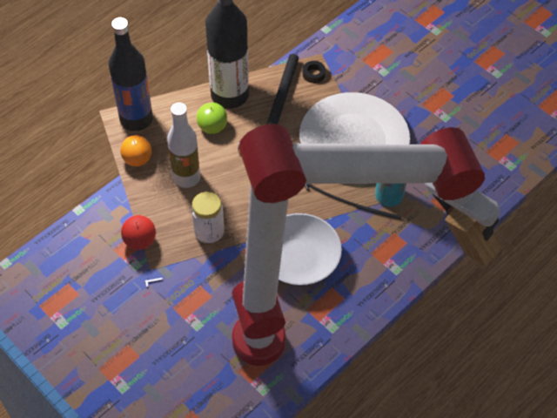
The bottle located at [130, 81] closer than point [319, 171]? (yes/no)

No.

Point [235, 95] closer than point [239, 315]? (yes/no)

No.

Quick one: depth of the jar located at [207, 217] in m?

Roughly 1.95 m from the viewpoint.

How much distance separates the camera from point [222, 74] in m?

Looks like 2.13 m.

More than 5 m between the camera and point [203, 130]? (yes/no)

No.

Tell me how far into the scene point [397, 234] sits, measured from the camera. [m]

Roughly 2.05 m.

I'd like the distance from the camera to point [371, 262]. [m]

Somewhere near 2.01 m.

